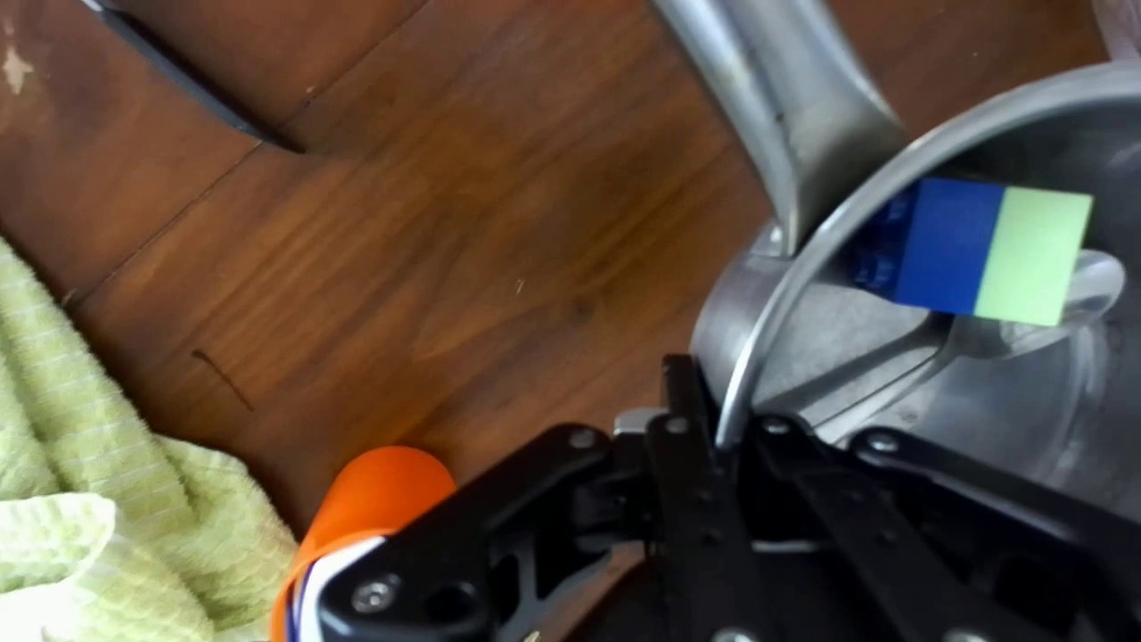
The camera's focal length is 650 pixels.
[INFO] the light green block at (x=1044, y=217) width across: 1.6 cm
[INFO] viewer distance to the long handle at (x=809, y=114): 12.8 cm
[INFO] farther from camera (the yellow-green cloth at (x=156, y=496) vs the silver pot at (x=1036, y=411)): The yellow-green cloth
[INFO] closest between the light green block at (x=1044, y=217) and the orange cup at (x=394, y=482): The light green block
